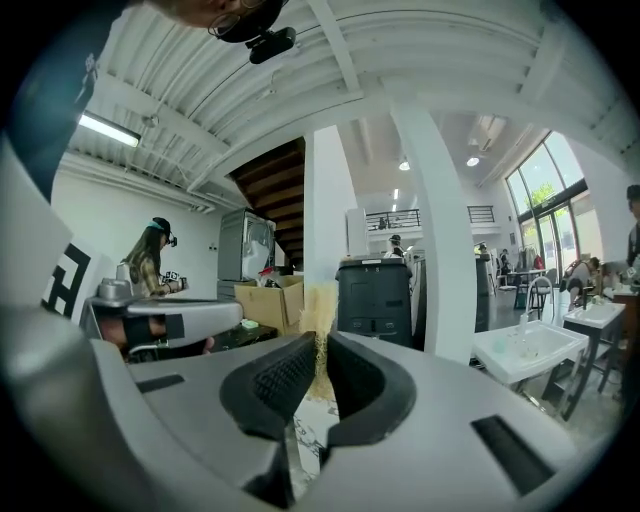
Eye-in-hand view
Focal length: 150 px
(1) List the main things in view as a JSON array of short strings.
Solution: ["gripper jaws", "tan bristly object", "cardboard box", "large black bin", "white sink", "faucet", "staircase", "white pillar", "people", "large windows", "ceiling lights"]
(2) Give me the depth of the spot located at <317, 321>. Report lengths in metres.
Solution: 0.11 m
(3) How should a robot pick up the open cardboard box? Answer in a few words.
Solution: Support it from below, keeping it upright
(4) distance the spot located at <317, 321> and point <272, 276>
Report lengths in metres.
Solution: 1.34 m
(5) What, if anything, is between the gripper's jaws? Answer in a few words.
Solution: A tan, bristly object, like a brush
